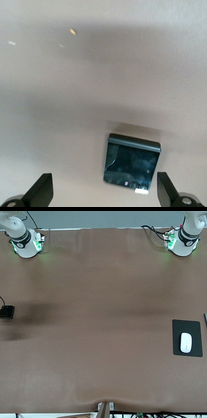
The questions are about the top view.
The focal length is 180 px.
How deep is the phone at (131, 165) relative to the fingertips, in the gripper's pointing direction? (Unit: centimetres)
8.5 cm
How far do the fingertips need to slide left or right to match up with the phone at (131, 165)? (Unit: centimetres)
right: 3.3 cm
